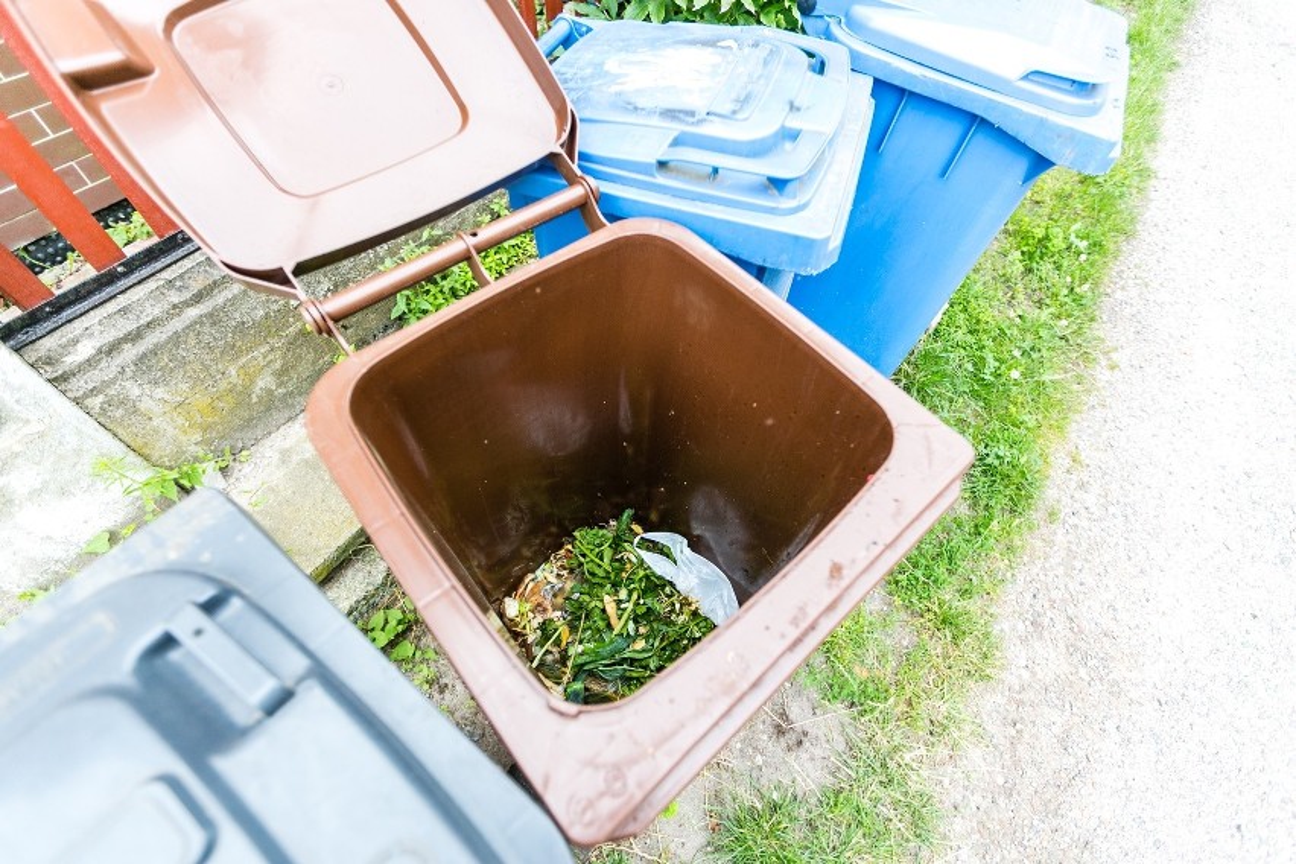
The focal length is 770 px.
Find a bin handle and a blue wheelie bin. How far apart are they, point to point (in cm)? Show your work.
Bin handle: at (457, 251), depth ≈ 88.8 cm
Blue wheelie bin: at (712, 137), depth ≈ 92.9 cm
Difference across the image ≈ 33.3 cm
Depth difference = 92.9 − 88.8 = 4.1 cm
Straight-line distance = √(difference across the image² + depth difference²) = √(33.3² + 4.1²) = 33.6 cm
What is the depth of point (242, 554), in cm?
62.3
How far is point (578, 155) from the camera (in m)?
0.986
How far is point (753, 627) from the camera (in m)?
0.658
